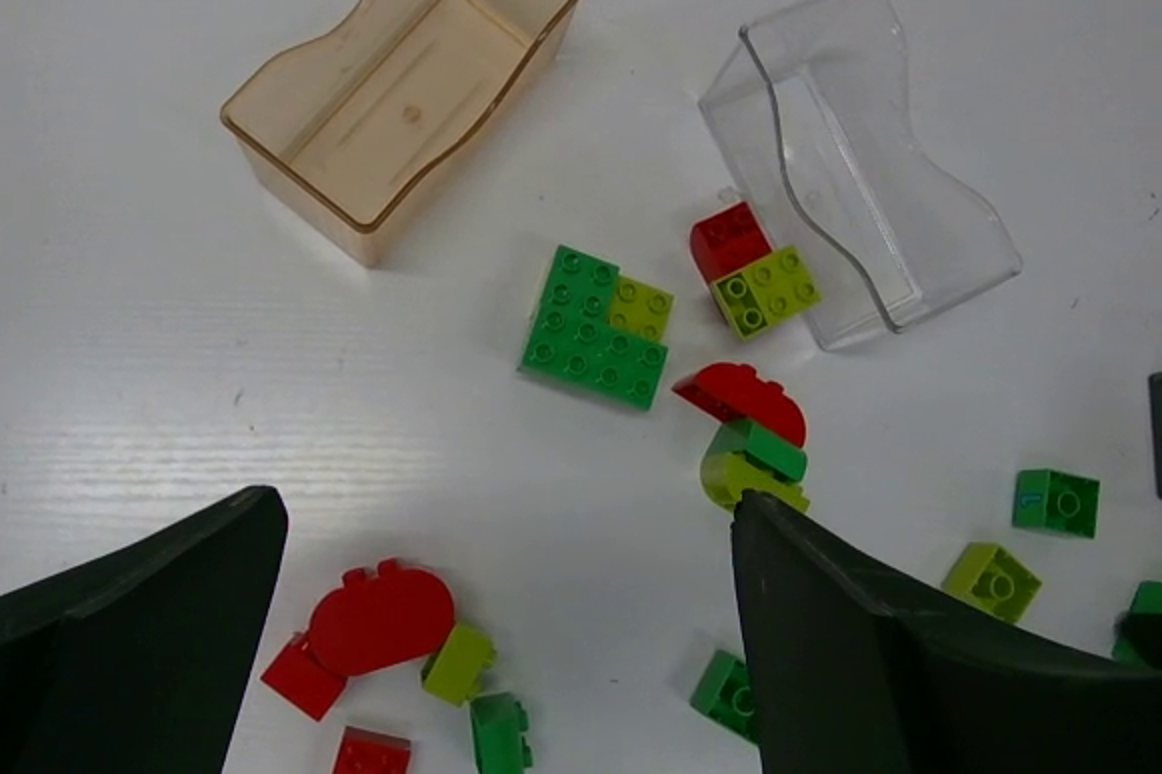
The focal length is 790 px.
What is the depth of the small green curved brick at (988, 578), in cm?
37.6
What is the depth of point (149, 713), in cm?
10.1
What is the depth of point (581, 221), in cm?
40.5
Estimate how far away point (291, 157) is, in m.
0.38
